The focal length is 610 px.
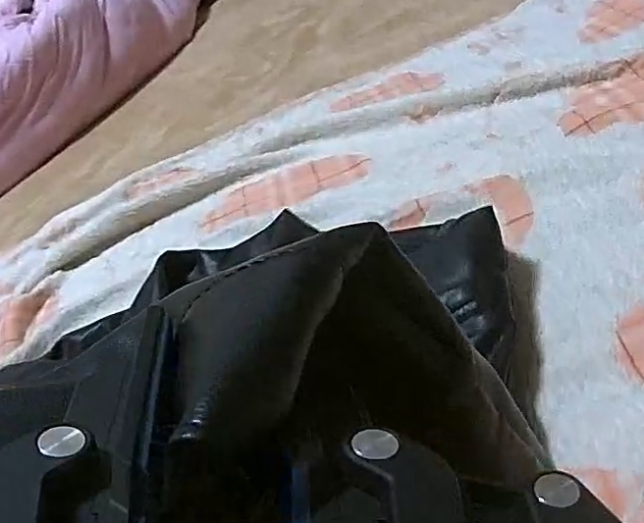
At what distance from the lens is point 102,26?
3.528 feet

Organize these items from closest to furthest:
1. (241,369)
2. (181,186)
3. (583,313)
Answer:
(241,369) < (583,313) < (181,186)

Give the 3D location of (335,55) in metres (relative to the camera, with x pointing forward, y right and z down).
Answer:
(0.794, 0.023, -0.279)

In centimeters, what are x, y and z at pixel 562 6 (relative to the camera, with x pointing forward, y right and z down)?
(58.9, 27.6, -26.7)

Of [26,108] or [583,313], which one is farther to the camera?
[26,108]

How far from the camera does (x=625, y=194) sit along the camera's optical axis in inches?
14.55

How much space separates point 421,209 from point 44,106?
0.87 m

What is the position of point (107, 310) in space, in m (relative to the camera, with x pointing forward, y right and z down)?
(0.556, -0.204, 0.051)

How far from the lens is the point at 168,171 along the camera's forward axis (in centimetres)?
71.9

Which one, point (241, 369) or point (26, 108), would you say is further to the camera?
point (26, 108)

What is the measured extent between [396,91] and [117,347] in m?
0.56

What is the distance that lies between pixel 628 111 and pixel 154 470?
458 mm

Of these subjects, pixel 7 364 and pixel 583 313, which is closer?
pixel 583 313

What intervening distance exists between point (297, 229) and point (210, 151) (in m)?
0.27

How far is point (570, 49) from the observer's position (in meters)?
0.52

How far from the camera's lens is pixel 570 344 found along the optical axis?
317mm

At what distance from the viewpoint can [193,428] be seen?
8.2 centimetres

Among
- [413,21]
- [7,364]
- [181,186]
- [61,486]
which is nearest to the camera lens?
[61,486]

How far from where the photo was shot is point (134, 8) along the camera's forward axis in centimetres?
114.4

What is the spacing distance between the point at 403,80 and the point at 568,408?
0.43 meters

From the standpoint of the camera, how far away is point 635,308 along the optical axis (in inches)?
12.17

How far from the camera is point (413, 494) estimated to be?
0.241 feet

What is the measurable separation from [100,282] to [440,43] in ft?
1.55
